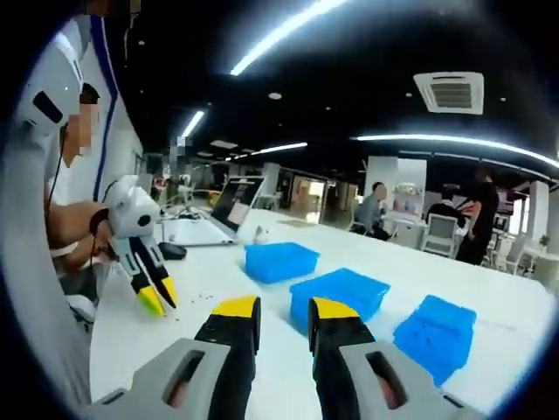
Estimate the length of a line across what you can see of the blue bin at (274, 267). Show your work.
Real span ≈ 18.4 cm
Edges: (245, 265), (317, 259)
Span in pixels = √((317 − 245)² + (265 − 259)²) = 72 px
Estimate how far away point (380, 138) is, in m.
3.404
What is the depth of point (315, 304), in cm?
10.3
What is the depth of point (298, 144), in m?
4.574
